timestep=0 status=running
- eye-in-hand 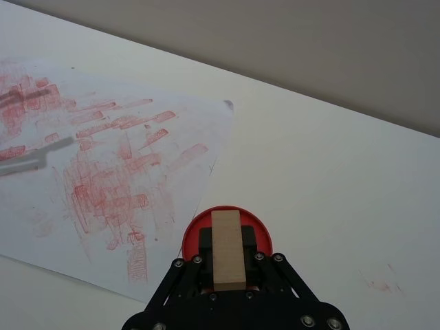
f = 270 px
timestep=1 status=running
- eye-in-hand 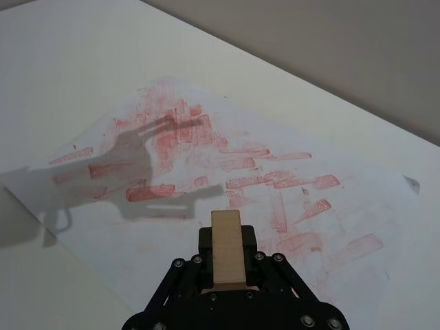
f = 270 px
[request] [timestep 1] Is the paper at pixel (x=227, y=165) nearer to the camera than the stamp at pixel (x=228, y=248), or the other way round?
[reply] stamp
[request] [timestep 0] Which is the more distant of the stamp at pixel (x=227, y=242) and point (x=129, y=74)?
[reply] point (x=129, y=74)
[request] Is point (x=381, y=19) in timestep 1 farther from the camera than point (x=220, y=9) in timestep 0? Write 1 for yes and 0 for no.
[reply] 0
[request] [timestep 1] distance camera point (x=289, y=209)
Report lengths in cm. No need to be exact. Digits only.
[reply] 22
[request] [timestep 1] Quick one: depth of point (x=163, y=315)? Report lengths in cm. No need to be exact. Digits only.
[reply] 10
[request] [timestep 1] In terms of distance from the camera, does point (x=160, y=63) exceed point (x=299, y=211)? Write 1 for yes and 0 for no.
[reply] 1
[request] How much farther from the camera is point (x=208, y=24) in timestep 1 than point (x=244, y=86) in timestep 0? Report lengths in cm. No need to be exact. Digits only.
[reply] 7
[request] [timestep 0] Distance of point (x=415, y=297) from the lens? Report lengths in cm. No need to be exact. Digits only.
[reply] 19
